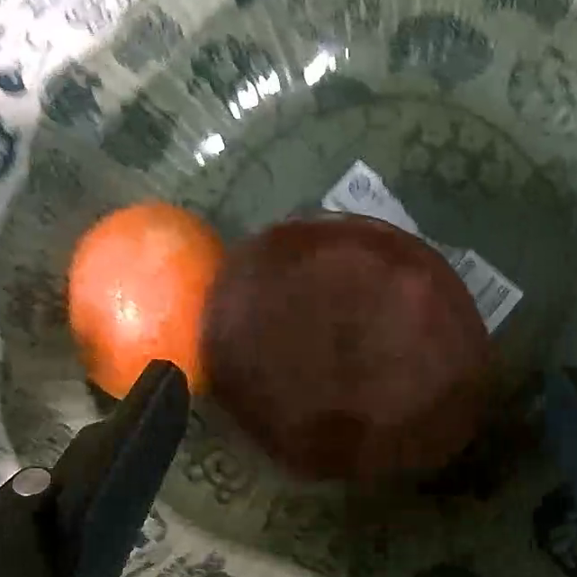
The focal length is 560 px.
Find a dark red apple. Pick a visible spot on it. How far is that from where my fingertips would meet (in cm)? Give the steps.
Where the fingertips would meet: pixel (369, 382), depth ≈ 12.9 cm
Dark red apple: pixel (344, 349), depth ≈ 11.9 cm
Ahead = object depth − fingertip depth = 11.9 − 12.9 = -1.0 cm
Right of the fingertips ≈ -0.5 cm
Down from the fingertips ≈ -1.0 cm
Distance = √(ahead² + right² + down²) = √((-1.0)² + (-0.5)² + (-1.0)²) = 1.5 cm
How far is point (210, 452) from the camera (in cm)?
17.8
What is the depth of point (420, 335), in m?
0.12
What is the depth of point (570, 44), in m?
0.19
